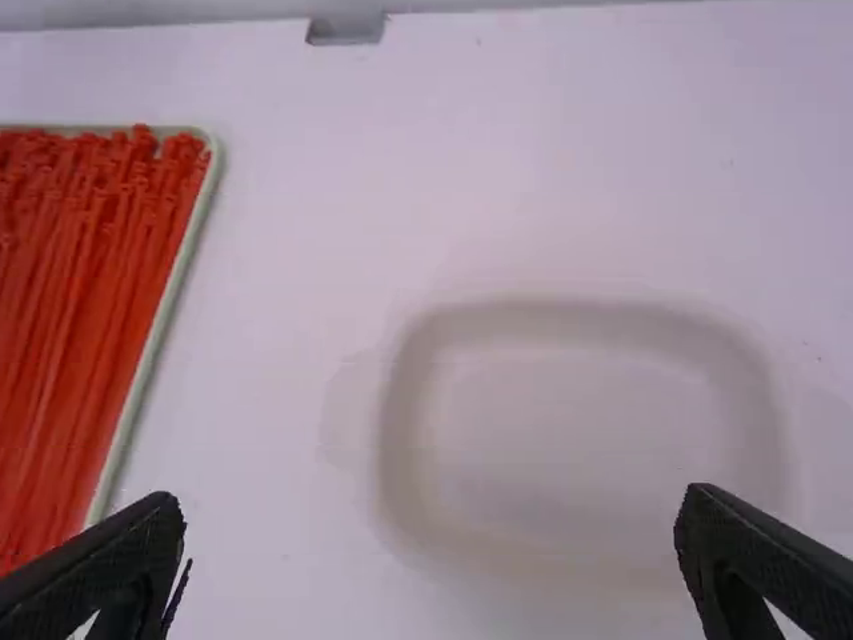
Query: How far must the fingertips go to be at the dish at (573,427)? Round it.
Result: 0.20 meters.
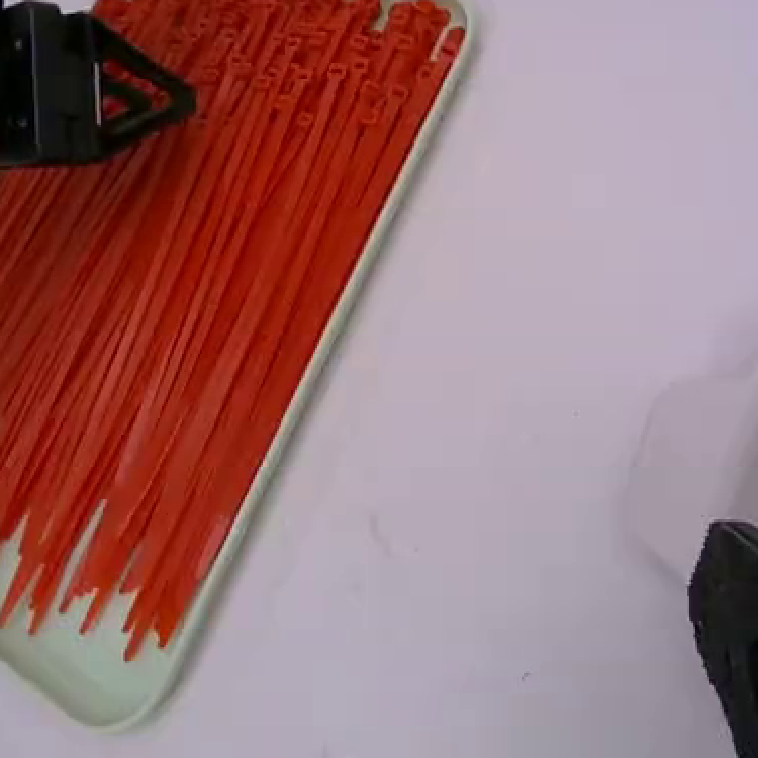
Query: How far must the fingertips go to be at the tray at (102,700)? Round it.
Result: 0.28 meters.
